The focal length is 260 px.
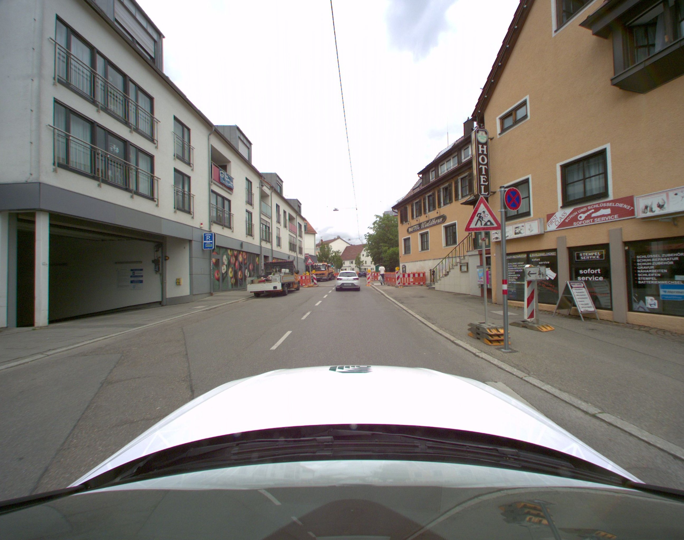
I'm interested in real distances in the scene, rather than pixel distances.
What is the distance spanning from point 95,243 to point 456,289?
21.0 m

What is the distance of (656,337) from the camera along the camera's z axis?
5.05m

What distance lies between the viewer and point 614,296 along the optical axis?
654 cm

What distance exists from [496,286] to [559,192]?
3787 millimetres

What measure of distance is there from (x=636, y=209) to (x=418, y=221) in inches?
596

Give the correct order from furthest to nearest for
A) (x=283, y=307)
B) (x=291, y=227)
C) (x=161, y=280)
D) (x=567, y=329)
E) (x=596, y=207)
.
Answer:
(x=291, y=227)
(x=161, y=280)
(x=283, y=307)
(x=596, y=207)
(x=567, y=329)

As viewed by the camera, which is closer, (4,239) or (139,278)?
(4,239)

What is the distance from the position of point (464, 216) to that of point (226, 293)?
16.7 m

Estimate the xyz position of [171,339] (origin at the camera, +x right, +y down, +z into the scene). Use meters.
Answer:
(-4.18, 1.67, 6.11)

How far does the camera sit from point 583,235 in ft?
23.7

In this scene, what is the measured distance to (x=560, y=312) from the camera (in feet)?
25.6

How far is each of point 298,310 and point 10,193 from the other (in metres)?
9.42

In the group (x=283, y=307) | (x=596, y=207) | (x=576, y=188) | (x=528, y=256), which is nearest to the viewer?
(x=596, y=207)

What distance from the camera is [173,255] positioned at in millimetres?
14715

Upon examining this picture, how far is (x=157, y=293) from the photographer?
48.2 ft

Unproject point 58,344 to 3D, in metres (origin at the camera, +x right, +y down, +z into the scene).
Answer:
(-6.53, 1.70, 5.81)

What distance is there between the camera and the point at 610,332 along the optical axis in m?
5.53

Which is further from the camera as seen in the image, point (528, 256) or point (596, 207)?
point (528, 256)

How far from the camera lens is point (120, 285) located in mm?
14835

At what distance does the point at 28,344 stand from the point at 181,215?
9363mm

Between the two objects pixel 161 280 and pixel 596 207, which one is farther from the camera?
pixel 161 280

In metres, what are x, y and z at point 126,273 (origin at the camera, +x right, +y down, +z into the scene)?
(-12.77, 0.29, 14.82)

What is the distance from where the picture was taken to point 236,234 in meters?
20.0
